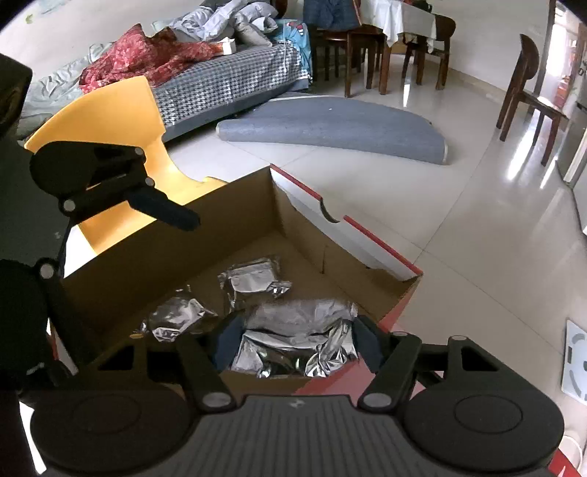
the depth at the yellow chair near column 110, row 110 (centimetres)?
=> 37.6
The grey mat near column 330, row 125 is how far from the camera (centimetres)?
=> 104.5
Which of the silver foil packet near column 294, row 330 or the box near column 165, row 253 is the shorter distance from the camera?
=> silver foil packet
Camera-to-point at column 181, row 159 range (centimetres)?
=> 107.4
